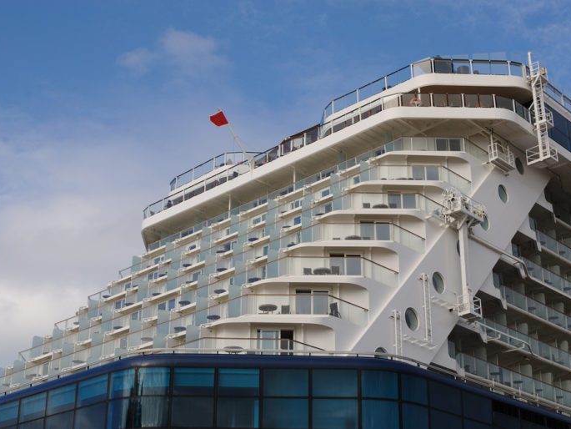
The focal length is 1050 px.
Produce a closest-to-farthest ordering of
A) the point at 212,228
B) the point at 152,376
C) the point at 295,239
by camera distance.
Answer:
the point at 152,376 → the point at 295,239 → the point at 212,228

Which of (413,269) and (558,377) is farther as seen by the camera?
(558,377)

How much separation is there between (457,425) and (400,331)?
3940 millimetres

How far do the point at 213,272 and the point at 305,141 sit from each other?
7894 mm

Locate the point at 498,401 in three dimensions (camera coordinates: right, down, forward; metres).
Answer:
(8.03, 7.04, 39.62)

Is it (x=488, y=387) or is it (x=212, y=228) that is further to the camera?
(x=212, y=228)

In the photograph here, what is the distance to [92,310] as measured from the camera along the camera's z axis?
174 feet

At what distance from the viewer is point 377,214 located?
138ft

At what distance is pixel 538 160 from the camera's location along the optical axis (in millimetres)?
46310

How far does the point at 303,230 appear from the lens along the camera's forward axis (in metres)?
41.7

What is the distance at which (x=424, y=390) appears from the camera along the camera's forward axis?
36492 millimetres

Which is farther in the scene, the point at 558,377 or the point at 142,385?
the point at 558,377

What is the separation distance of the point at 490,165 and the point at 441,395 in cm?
1236

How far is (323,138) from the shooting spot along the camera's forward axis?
4799cm

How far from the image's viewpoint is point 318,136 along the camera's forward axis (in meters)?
48.7

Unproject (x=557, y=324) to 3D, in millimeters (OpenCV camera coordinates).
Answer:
(12622, 5092, 48732)

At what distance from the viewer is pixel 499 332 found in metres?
43.4

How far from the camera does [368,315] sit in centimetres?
3866

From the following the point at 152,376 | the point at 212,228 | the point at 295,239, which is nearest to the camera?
the point at 152,376

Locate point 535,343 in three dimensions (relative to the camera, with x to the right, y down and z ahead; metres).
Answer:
(11.24, 5.79, 47.15)

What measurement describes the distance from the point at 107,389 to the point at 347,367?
8.31m

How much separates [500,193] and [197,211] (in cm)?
1633

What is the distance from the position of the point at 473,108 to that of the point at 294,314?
522 inches
